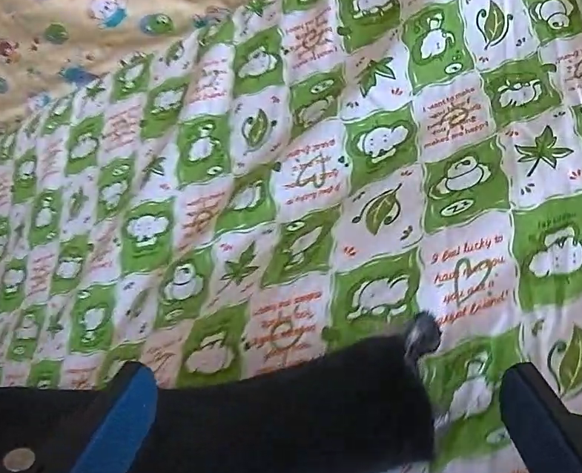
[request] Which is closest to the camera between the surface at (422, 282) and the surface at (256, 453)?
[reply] surface at (256, 453)
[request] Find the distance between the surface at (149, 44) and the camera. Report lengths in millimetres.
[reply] 346
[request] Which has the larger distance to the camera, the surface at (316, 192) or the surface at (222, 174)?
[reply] surface at (222, 174)
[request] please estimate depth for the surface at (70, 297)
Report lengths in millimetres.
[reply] 300
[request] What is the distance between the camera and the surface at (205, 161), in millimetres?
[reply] 291
